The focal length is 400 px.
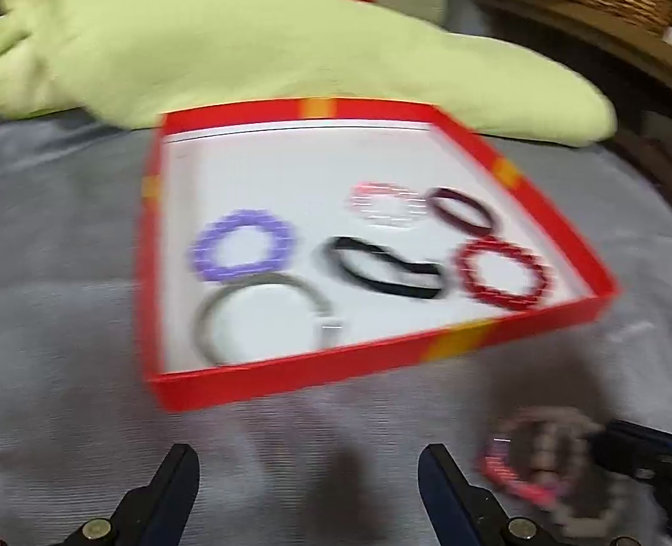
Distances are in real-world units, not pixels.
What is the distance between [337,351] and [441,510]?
0.260 ft

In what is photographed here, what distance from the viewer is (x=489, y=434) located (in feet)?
0.528

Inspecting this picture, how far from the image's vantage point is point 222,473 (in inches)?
5.38

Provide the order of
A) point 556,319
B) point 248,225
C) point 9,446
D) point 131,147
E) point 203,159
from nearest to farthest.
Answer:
point 9,446 → point 556,319 → point 248,225 → point 203,159 → point 131,147

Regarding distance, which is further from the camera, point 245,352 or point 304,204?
point 304,204

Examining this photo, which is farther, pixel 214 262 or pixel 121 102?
pixel 121 102

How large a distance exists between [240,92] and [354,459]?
345 millimetres

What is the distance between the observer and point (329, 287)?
0.689 ft

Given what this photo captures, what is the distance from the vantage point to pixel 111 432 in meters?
0.141

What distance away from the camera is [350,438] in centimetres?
15.5

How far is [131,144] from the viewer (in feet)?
1.097

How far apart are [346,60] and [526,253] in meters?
0.264

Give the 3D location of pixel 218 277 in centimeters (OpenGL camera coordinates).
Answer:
(-6.2, -0.1, -20.5)

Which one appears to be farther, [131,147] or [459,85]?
[459,85]

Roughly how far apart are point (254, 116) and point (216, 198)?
12.3cm

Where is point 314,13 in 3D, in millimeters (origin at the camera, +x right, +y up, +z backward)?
(-15, 271, -344)

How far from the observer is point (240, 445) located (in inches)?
5.77

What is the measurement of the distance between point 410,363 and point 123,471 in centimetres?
13.8

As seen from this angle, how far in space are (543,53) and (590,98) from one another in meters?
0.718

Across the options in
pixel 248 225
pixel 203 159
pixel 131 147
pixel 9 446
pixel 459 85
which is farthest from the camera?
pixel 459 85

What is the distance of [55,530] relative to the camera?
10.2 cm

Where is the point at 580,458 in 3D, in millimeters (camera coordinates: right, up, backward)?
(126, -85, -155)

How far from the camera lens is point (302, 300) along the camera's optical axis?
0.201 meters
